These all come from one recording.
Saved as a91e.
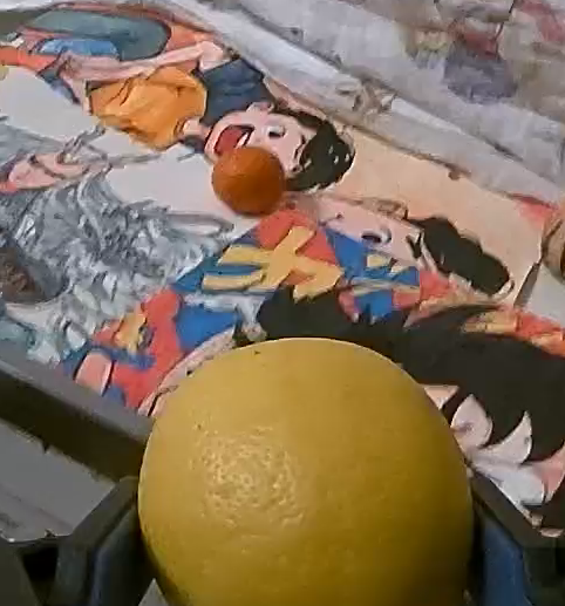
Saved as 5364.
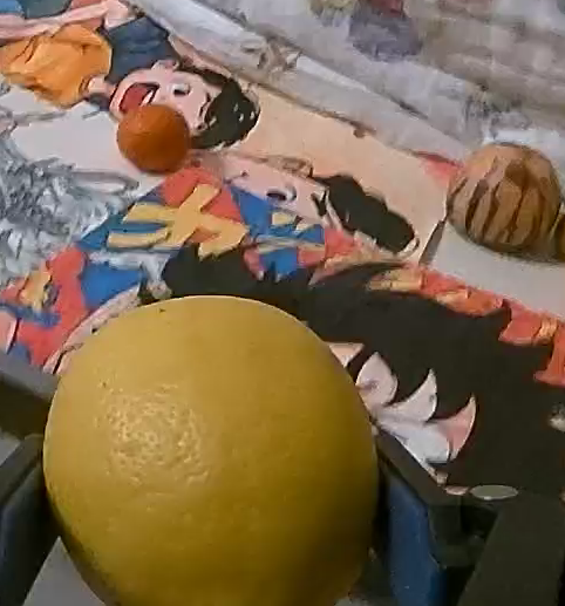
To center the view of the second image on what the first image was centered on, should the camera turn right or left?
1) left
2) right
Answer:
1) left
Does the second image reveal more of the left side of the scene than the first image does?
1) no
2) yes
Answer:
1) no
